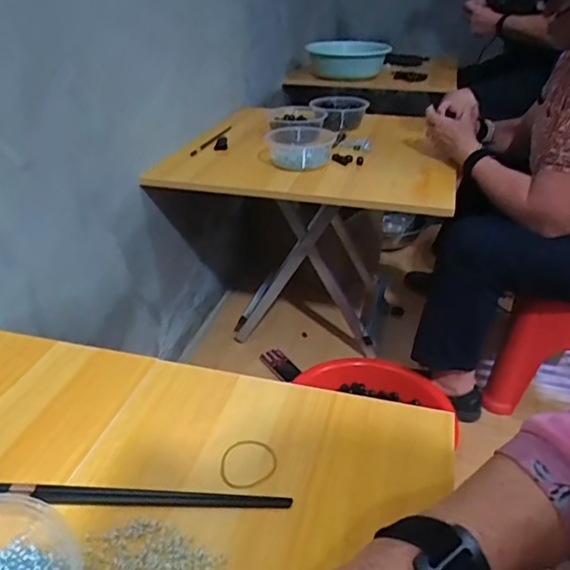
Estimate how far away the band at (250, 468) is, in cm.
43.6
